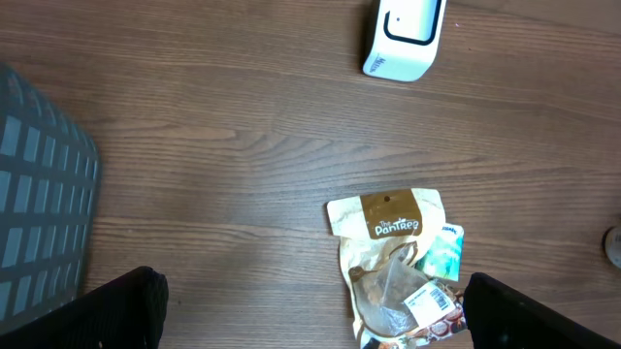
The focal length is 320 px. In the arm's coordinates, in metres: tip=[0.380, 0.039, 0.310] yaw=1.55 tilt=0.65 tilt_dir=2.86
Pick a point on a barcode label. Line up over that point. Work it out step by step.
Barcode label: at (430, 304)
Where the gripper would land: (261, 242)
Offset right in the picture ~ 0.195 m
Offset up in the picture ~ -0.070 m
Picture right, in the arm's axes = (cos(yaw), sin(yaw)) = (cos(1.55), sin(1.55)) = (0.021, 1.000)
Picture up, in the arm's axes = (-sin(yaw), cos(yaw)) = (-1.000, 0.021)
Move = offset right * picture right + offset up * picture up = 0.195 * (0.021, 1.000) + (-0.070) * (-1.000, 0.021) = (0.074, 0.194) m
Target = tip + move = (0.380, 0.039) + (0.074, 0.194) = (0.454, 0.233) m
Length of the move = sqrt(0.074**2 + 0.194**2) = 0.208 m
Lined up to begin with (within 0.02 m)? 0.208 >= 0.02, so no
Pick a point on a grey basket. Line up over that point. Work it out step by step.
Grey basket: at (50, 163)
Where the gripper would land: (261, 242)
Offset right in the picture ~ -0.178 m
Offset up in the picture ~ 0.067 m
Picture right, in the arm's axes = (cos(yaw), sin(yaw)) = (cos(1.55), sin(1.55)) = (0.021, 1.000)
Picture up, in the arm's axes = (-sin(yaw), cos(yaw)) = (-1.000, 0.021)
Move = offset right * picture right + offset up * picture up = -0.178 * (0.021, 1.000) + 0.067 * (-1.000, 0.021) = (-0.071, -0.177) m
Target = tip + move = (0.380, 0.039) + (-0.071, -0.177) = (0.309, -0.138) m
Length of the move = sqrt((-0.071)**2 + (-0.177)**2) = 0.191 m
Lined up to begin with (within 0.02 m)? 0.191 >= 0.02, so no
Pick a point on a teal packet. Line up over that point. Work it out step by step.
Teal packet: at (439, 265)
Where the gripper would land: (261, 242)
Offset right in the picture ~ 0.231 m
Offset up in the picture ~ -0.028 m
Picture right, in the arm's axes = (cos(yaw), sin(yaw)) = (cos(1.55), sin(1.55)) = (0.021, 1.000)
Picture up, in the arm's axes = (-sin(yaw), cos(yaw)) = (-1.000, 0.021)
Move = offset right * picture right + offset up * picture up = 0.231 * (0.021, 1.000) + (-0.028) * (-1.000, 0.021) = (0.033, 0.230) m
Target = tip + move = (0.380, 0.039) + (0.033, 0.230) = (0.413, 0.269) m
Length of the move = sqrt(0.033**2 + 0.230**2) = 0.232 m
Lined up to begin with (within 0.02 m)? 0.232 >= 0.02, so no
